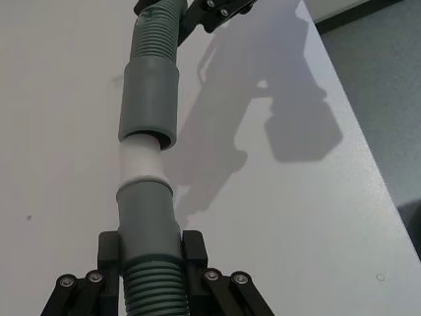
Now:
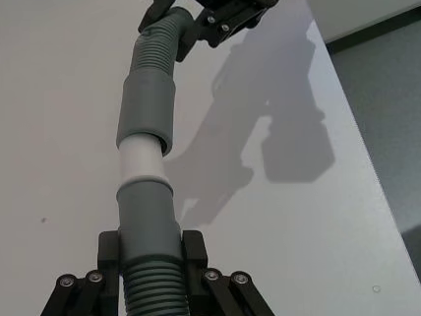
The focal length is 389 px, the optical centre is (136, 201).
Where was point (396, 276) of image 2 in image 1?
[400, 263]
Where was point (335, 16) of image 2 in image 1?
[311, 0]
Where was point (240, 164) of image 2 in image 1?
[233, 148]
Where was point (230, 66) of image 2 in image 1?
[219, 48]
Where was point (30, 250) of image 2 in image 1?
[12, 248]
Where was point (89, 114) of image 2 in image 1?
[70, 101]
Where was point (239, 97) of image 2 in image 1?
[230, 81]
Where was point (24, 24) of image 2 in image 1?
out of view
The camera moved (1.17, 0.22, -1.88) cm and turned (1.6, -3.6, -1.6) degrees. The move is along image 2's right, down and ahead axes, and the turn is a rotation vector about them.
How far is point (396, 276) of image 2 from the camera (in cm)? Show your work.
In image 1: (400, 263)
Lens distortion: small
Without the rotation = (400, 263) rotated by (-1.6, 3.6, 1.6) degrees = (437, 285)
Parallax in x = 437 - 396 = 41 px
Pixels from centre = 437 - 136 = 301 px
Depth = (focal length × move right - pixels from centre × move ahead) / parallax = (389 × 1.17 - 301 × (-1.88)) / 41 = (455.13 - (-565.88)) / 41 = 1021.01 / 41 = 24.9 cm
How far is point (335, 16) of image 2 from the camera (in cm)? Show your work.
In image 1: (311, 0)
Lens distortion: small
Without the rotation = (311, 0) rotated by (-1.6, 3.6, 1.6) degrees = (344, 13)
Parallax in x = 344 - 335 = 9 px, too small to triangulate
Estimated depth ≈ 106.0 cm
